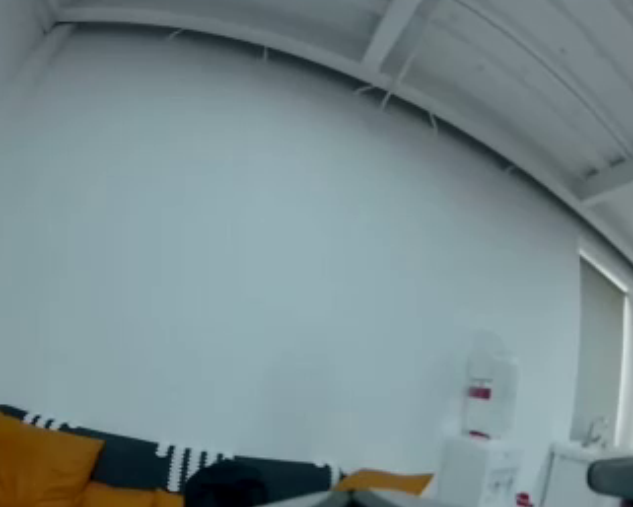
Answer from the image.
Question: What distance separates the spot at pixel column 383, row 294 from the camera (m)? Roughly is fine.
Answer: 1.7

Question: How far does the spot at pixel column 314, row 156 lie from the point of view of this shot (m)? Roughly is fine.
Answer: 1.9

Question: How much distance separates the camera from the spot at pixel column 75, row 395 (m)? Roughly is fine.
Answer: 1.1

Question: Between the spot at pixel column 290, row 105 and the spot at pixel column 564, row 241, which is further from where the shot was taken?
Answer: spot at pixel column 564, row 241

Question: What distance is the spot at pixel column 458, row 352 from the camera at (m)? Roughly is fine.
Answer: 1.7

Question: Measure the straight-line distance from the spot at pixel column 314, row 156 to the spot at pixel column 564, row 241. Answer in m. Roughly is fine.
Answer: 2.5

Question: How far away from the viewer does the spot at pixel column 340, row 474 sit (m)? Roughly is fine.
Answer: 1.3

